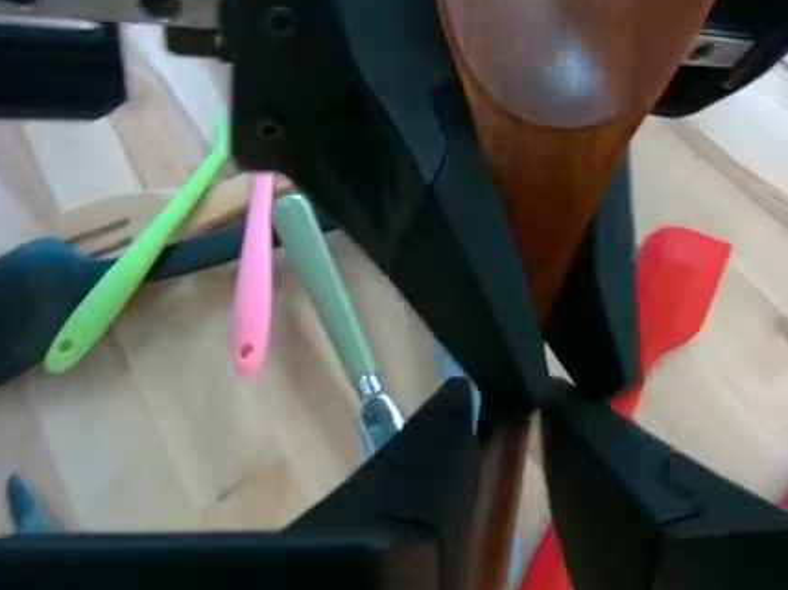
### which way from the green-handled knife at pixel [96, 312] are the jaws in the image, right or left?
right

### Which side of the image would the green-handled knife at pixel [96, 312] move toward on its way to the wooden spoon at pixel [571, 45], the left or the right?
right

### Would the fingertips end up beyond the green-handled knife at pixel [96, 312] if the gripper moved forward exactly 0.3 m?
yes

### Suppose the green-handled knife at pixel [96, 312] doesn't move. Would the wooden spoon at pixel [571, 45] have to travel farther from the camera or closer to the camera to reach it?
farther

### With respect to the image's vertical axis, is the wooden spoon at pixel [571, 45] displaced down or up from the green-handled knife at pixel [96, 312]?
up

